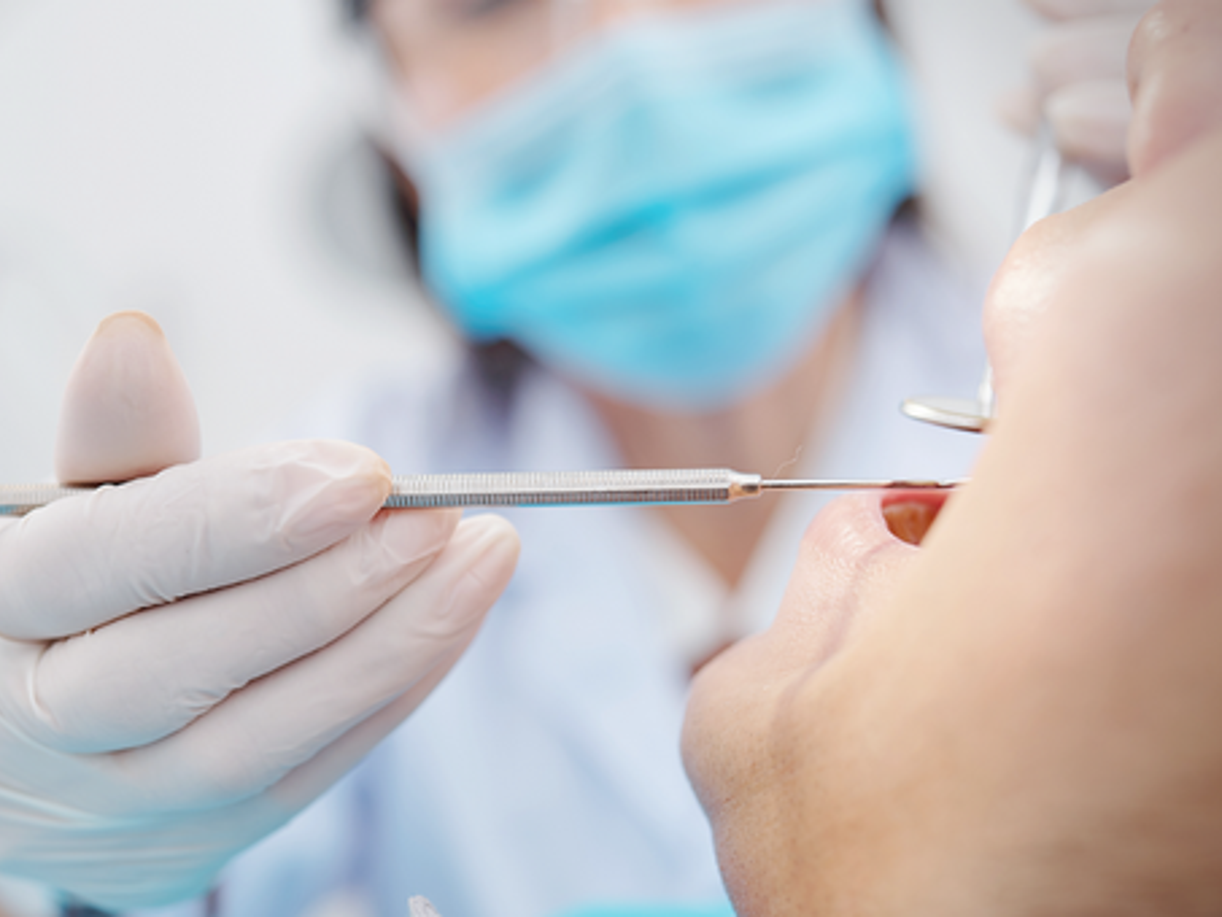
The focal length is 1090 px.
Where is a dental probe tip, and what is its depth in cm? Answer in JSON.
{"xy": [861, 484], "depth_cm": 16.1}
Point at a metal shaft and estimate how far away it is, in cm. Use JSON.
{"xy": [449, 494], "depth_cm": 15.9}
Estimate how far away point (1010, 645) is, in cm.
10.8
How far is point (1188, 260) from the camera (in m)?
0.097
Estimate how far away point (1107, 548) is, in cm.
10.1
